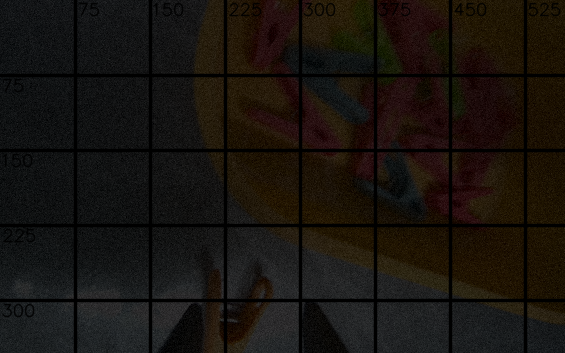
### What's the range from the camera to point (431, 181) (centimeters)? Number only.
19.3

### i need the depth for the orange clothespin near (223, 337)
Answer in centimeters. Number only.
13.3

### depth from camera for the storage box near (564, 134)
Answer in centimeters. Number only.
18.1

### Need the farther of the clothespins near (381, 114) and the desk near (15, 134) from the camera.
clothespins

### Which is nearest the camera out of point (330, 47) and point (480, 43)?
point (330, 47)

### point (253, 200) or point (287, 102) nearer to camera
point (253, 200)

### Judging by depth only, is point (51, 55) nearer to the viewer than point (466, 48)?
yes

